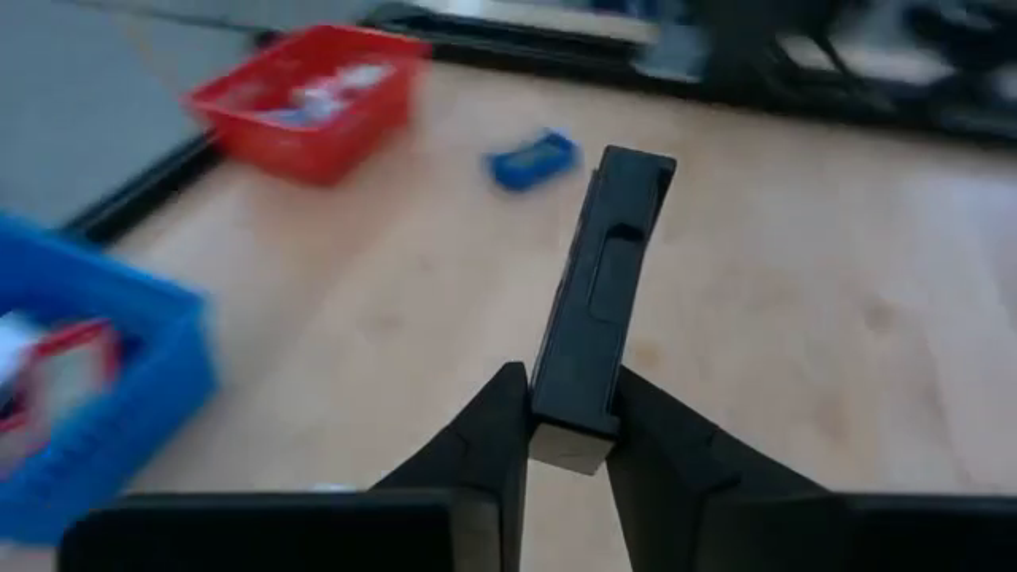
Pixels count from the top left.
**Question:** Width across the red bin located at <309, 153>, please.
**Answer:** 6.6 inches.

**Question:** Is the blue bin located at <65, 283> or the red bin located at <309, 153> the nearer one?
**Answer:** The blue bin.

